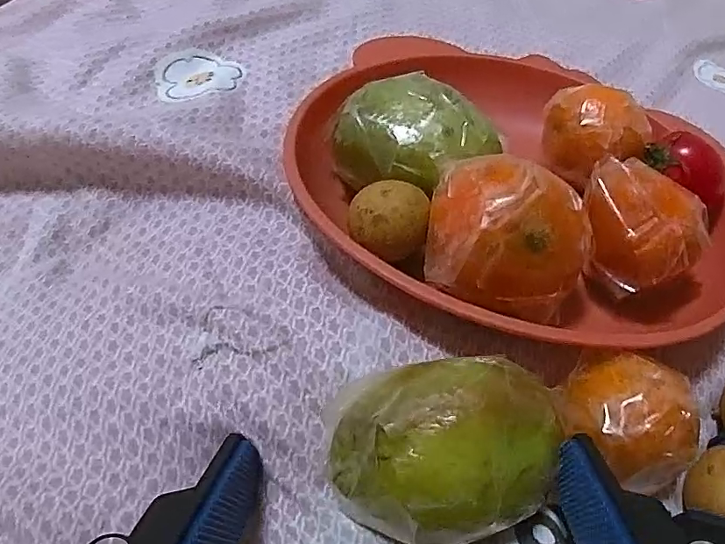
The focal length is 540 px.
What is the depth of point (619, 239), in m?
0.139
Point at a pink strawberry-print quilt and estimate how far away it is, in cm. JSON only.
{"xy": [12, 273], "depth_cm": 13.2}
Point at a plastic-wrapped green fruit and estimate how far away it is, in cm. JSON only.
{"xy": [441, 451], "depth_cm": 9.5}
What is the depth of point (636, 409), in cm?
11.1
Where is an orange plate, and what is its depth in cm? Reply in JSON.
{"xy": [509, 90], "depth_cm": 19.8}
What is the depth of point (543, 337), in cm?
12.3
